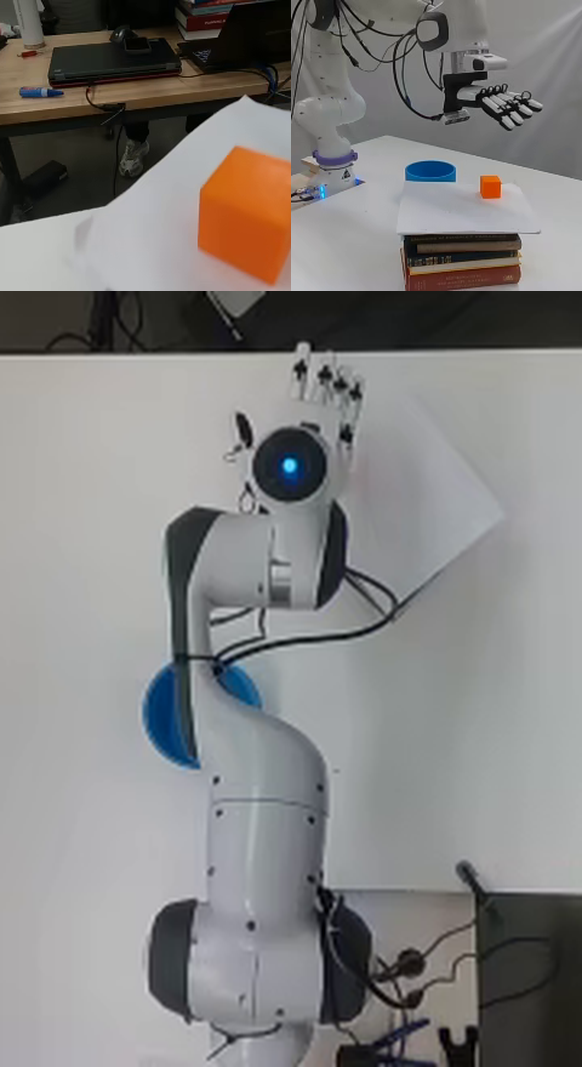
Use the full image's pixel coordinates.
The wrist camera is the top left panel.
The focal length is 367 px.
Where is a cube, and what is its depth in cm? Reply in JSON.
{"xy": [254, 212], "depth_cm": 15.2}
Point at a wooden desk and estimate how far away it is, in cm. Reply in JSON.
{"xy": [80, 102], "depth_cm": 92.2}
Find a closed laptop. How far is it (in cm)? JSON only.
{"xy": [113, 59], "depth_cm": 105.4}
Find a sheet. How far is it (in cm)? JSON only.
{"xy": [156, 230], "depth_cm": 19.6}
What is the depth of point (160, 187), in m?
0.22
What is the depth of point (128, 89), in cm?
96.8
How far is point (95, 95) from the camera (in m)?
0.95
